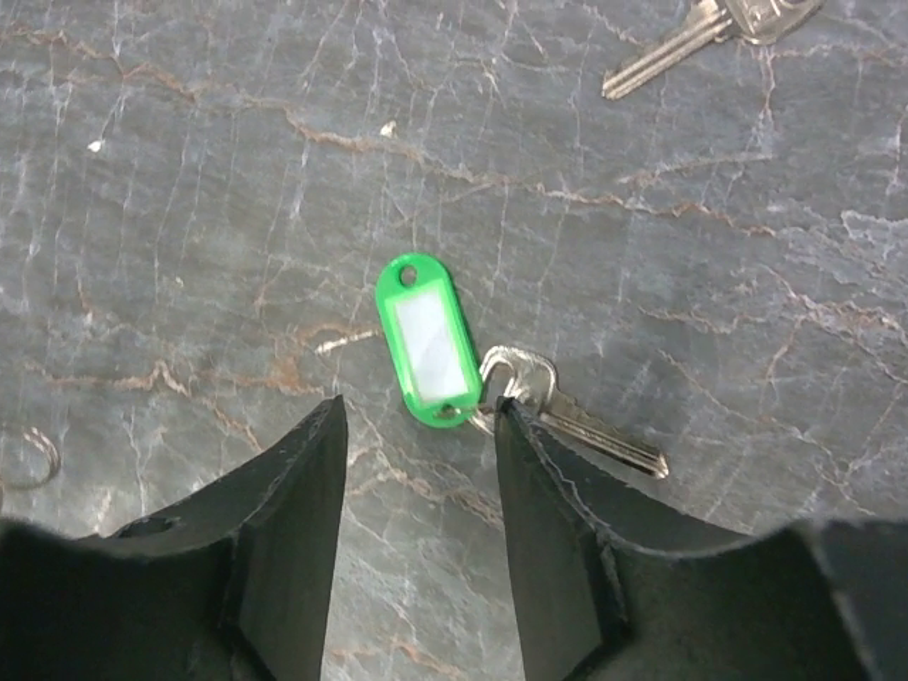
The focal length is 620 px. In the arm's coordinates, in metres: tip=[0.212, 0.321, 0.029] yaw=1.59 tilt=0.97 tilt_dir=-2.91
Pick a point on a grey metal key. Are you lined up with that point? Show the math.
Grey metal key: pixel (754, 29)
Spot straight below the gripper: (438, 407)
Gap right in the image ≈ 0.080 m
Gap up in the image ≈ 0.091 m
Image right, in the arm's axes = (cos(yaw), sin(yaw)) = (cos(1.59), sin(1.59)) = (-0.019, 1.000)
Image up, in the arm's axes = (-sin(yaw), cos(yaw)) = (-1.000, -0.019)
Move = gap right × image right + gap up × image up = 0.080 × (-0.019, 1.000) + 0.091 × (-1.000, -0.019) = (-0.093, 0.078) m
New position = tip + move = (0.212, 0.321) + (-0.093, 0.078) = (0.119, 0.399) m
Distance to move = √((-0.093)² + 0.078²) = 0.121 m
Lined up (within 0.02 m)? 0.121 ≥ 0.02, so no
